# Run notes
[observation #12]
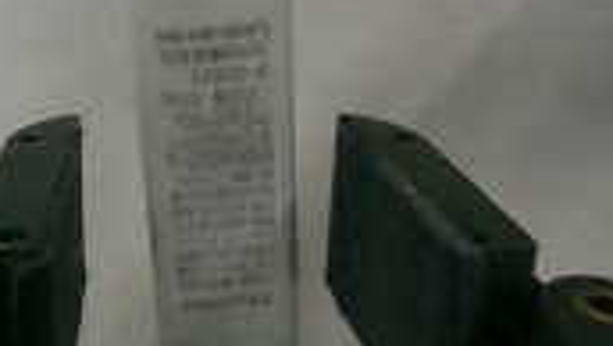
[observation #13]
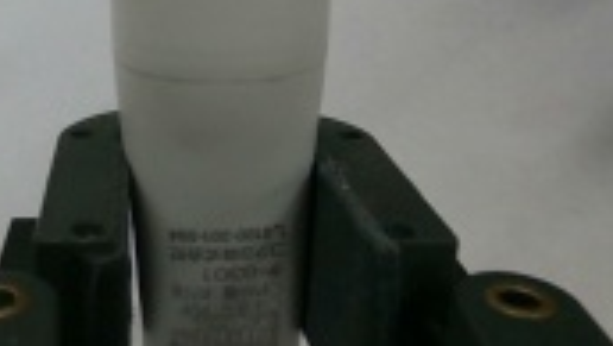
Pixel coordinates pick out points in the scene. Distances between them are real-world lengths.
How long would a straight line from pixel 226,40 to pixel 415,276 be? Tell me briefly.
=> Estimated: 2.8 cm.
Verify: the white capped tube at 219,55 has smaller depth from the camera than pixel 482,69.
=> Yes.
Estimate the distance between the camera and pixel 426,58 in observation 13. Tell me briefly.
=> About 23.7 cm.
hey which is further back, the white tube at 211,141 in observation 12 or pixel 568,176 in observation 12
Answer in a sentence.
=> That's pixel 568,176 in observation 12.
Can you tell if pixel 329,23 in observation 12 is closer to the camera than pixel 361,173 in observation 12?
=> No.
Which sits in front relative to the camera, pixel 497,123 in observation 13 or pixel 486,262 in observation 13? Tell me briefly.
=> Looks like pixel 486,262 in observation 13.
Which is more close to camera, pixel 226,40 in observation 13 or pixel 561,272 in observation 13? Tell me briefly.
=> pixel 226,40 in observation 13
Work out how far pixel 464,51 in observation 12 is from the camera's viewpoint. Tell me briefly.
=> 18.9 cm or so.
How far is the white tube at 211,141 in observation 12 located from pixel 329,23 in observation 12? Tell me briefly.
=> Around 11.1 cm.
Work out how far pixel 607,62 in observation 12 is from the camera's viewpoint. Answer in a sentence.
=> It's about 19.1 cm away.
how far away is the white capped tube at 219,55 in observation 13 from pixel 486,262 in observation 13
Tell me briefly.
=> 13.0 cm
